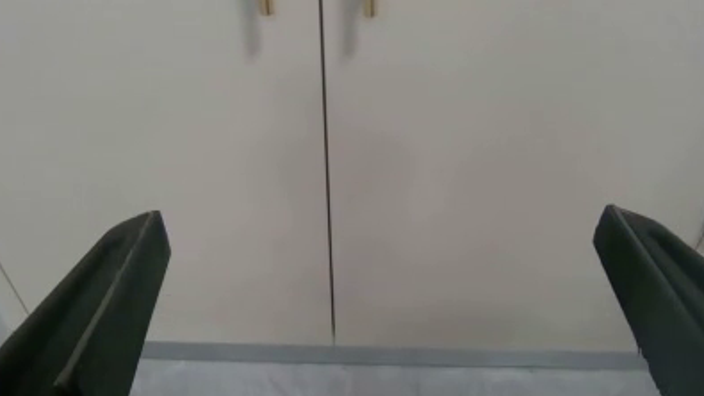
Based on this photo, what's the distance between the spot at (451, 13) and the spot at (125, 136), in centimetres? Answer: 32.2 centimetres
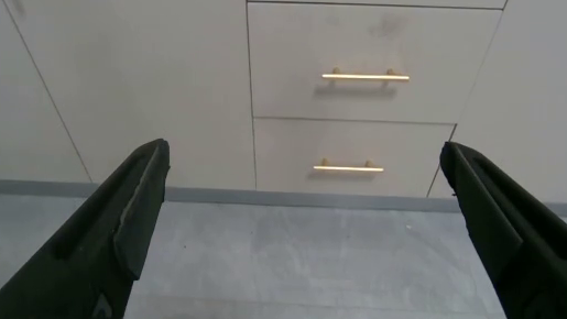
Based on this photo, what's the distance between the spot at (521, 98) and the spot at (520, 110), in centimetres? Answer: 3.1 centimetres
